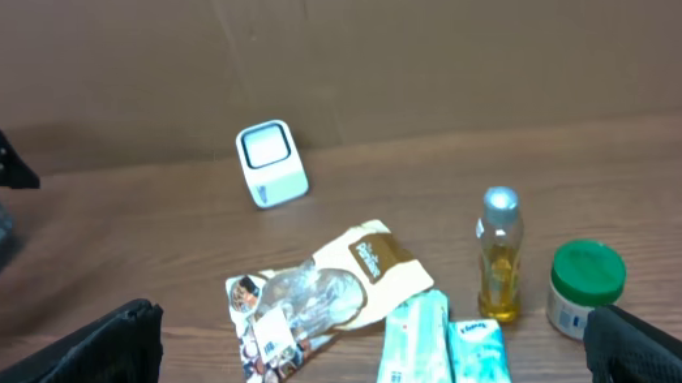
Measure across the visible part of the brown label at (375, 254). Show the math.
Actual span ≈ 5.2 cm
Edge pixels: (360, 265), (395, 242)
Span in the image = sqrt((395 - 360)^2 + (265 - 242)^2) = 42 px
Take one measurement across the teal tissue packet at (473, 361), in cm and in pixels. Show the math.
Actual span ≈ 5.0 cm
Edge pixels: (453, 365), (504, 357)
Span in the image = sqrt((504 - 453)^2 + (365 - 357)^2) = 52 px
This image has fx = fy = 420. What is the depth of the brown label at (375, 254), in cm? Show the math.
Distance from the camera = focal length * actual span / span in the image = 420 * 5.2 / 42 = 52.0 cm
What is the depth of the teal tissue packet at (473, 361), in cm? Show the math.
Distance from the camera = focal length * actual span / span in the image = 420 * 5.0 / 52 = 40.4 cm
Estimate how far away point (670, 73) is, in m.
0.67
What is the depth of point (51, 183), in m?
0.87
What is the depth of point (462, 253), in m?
0.55
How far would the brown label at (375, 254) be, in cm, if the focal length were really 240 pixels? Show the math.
Distance from the camera = focal length * actual span / span in the image = 240 * 5.2 / 42 = 29.7 cm
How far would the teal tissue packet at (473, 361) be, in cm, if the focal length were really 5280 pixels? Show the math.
Distance from the camera = focal length * actual span / span in the image = 5280 * 5.0 / 52 = 507.7 cm
